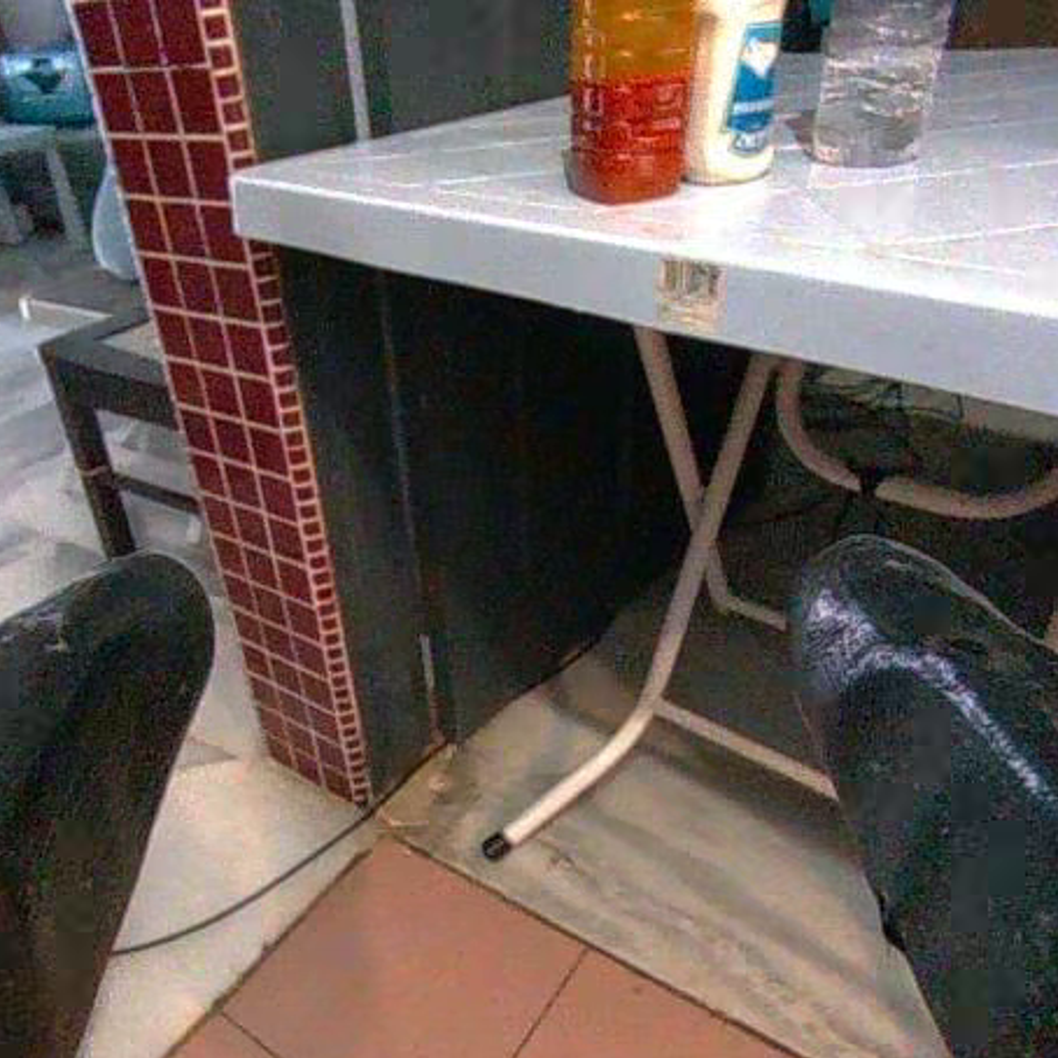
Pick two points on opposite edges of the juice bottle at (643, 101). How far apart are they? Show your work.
Real span ≈ 6.2 cm
Endpoints: (571, 98), (688, 103)
Apparent span = √((688 - 571)² + (103 - 98)²) = 117 px
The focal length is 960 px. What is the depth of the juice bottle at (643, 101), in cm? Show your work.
Depth = focal length · real span / apparent span = 960 · 6.2 / 117 = 50.9 cm
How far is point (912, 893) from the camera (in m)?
0.077
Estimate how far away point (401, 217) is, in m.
0.564
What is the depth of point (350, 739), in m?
1.024
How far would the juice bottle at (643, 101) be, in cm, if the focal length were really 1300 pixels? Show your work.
Depth = focal length · real span / apparent span = 1300 · 6.2 / 117 = 68.9 cm
